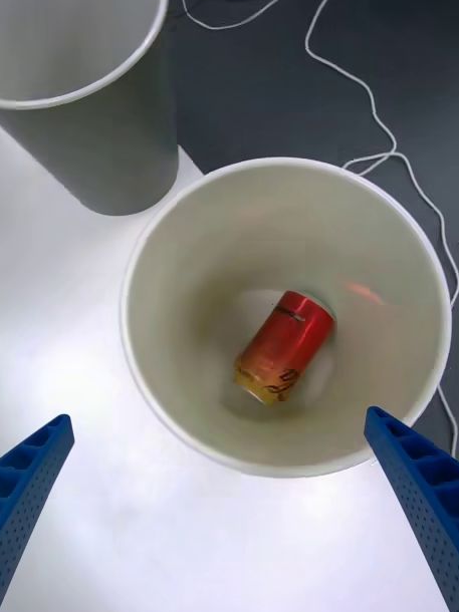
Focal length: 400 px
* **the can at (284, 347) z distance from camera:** 16.1in.
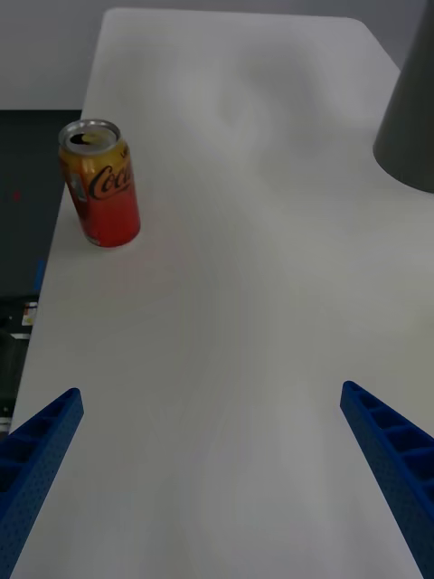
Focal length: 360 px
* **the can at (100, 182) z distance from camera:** 12.4in.
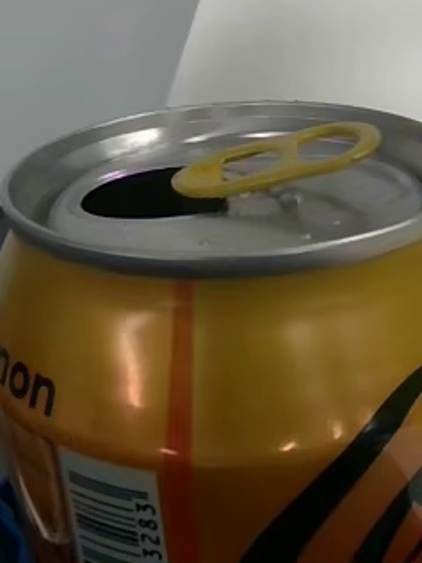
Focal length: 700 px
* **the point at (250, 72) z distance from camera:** 19.9in.
